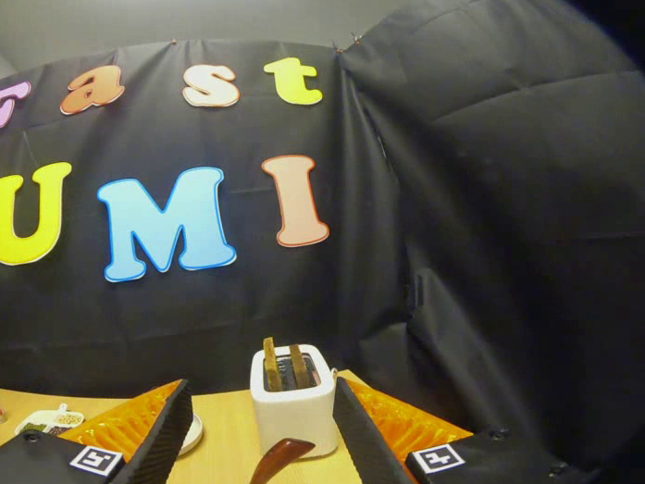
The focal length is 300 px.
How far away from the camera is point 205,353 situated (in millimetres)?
688

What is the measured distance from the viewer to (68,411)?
15.48 inches

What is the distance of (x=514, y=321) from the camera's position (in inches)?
23.31

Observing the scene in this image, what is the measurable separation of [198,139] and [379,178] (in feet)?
1.918

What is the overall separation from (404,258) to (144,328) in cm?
80.1

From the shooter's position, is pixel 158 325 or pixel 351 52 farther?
pixel 351 52

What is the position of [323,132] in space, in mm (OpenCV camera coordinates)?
(17, -425, 961)

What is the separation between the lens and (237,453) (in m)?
0.366

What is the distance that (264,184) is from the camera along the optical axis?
0.835m

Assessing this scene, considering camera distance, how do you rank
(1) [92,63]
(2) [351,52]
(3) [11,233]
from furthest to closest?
(2) [351,52] → (1) [92,63] → (3) [11,233]

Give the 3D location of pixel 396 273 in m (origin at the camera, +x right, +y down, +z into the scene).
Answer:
(0.237, 0.109, 0.917)

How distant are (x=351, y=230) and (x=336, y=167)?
0.245 m

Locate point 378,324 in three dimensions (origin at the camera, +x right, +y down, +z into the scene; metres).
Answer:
(0.185, 0.292, 0.905)

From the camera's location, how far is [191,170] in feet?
2.449

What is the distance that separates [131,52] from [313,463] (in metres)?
1.450

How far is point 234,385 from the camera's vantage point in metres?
0.707

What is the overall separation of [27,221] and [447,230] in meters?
1.184

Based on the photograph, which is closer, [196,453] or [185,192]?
[196,453]

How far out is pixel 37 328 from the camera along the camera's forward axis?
483 mm

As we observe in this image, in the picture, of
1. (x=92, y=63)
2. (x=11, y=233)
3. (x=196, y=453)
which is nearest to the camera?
(x=196, y=453)

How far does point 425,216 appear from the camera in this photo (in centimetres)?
86.4

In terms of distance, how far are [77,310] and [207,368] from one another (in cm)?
40.2

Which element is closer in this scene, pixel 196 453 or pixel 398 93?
pixel 196 453
